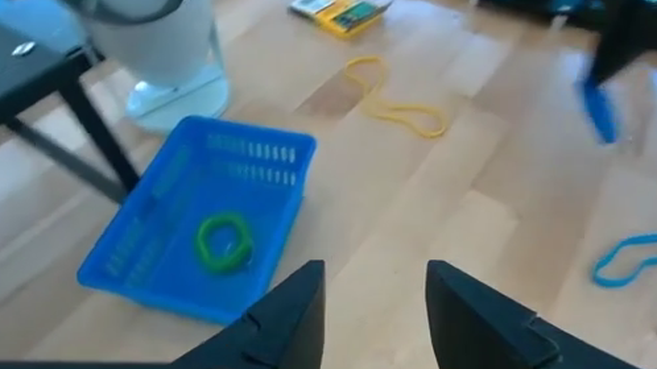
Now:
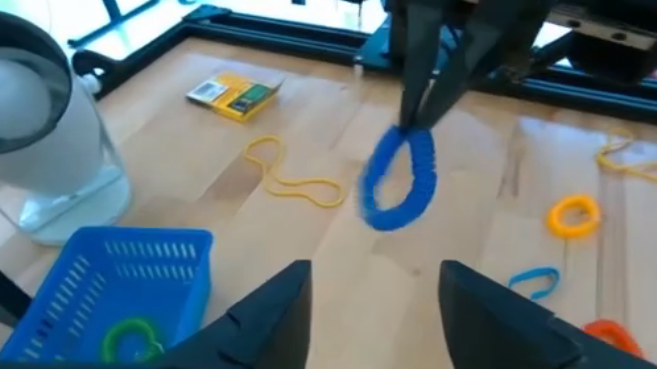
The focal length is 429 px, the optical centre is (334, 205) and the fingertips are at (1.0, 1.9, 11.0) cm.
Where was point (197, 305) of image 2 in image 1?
[294, 209]
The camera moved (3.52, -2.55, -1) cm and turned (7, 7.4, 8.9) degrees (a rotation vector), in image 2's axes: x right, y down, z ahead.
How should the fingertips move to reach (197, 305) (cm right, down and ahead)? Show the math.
Match in image 1: (294, 209)
Lens distortion: small
With the camera's turn undone = (294, 209) rotated by (-7, -7.4, -8.9) degrees = (242, 273)
Parallax in x = 242 − 197 = 45 px
Pixels from centre = 242 − 334 = -92 px
Depth = (focal length × move right − pixels from centre × move ahead) / parallax = (429 × 3.52 − (-92) × (-1)) / 45 = (1510.08 − 92) / 45 = 1418.08 / 45 = 31.5 cm
Right of the camera = (x − centre x) × depth / focal length = (197 − 334) × 31.5 / 429 = -10.1 cm
Down from the camera = (y − centre y) × depth / focal length = (305 − 205) × 31.5 / 429 = 7.3 cm
From the fingertips = (right, down, depth) − fingertips = (-10.1, 7.3, 31.5) − (1.0, 1.9, 11.0) = (-11.1, 5.4, 20.5) cm
Would the fingertips close on that exact spot? no
